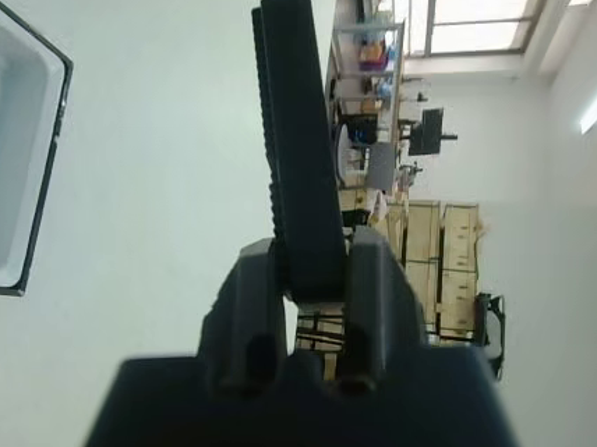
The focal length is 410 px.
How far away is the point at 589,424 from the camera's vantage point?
284.4 cm

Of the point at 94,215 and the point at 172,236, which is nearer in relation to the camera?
the point at 94,215

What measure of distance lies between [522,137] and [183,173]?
4.784 meters

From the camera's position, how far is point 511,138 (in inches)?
172.05

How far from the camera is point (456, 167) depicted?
14.164 ft

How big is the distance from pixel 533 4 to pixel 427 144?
6.515ft

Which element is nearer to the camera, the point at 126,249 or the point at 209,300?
the point at 126,249

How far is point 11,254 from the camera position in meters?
0.167

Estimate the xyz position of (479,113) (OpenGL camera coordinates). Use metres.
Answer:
(1.967, 1.194, -4.564)

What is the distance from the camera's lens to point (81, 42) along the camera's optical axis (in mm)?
228

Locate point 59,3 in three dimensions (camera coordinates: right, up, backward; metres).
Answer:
(-0.116, 0.107, -0.213)

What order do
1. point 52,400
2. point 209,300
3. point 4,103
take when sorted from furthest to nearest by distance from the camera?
point 209,300 → point 52,400 → point 4,103

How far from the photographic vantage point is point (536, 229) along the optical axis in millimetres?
3351

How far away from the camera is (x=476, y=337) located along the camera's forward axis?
296.3 cm

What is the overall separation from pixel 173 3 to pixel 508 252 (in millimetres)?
3513

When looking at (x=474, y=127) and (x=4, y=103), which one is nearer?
(x=4, y=103)

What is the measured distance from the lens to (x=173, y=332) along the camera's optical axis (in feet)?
1.067

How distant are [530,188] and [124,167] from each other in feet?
14.504

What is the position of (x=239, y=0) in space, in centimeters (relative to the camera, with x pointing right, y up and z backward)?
(-5.7, 21.6, -42.4)

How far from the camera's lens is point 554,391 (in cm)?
293.8

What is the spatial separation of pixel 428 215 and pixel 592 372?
1.685m

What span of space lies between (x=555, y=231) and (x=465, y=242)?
794mm

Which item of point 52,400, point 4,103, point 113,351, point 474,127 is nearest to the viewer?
point 4,103
